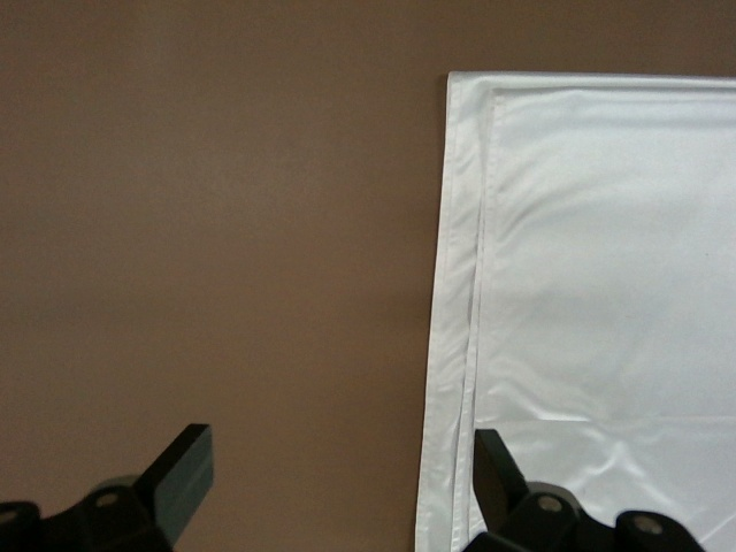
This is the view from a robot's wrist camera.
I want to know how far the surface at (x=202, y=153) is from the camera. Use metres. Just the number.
0.453

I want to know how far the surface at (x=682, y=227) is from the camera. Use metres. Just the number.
0.461

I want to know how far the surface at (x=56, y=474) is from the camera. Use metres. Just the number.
0.519

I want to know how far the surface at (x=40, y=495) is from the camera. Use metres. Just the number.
0.524

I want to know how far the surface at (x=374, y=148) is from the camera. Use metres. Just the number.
0.450

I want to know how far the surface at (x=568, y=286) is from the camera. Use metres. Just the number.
0.474

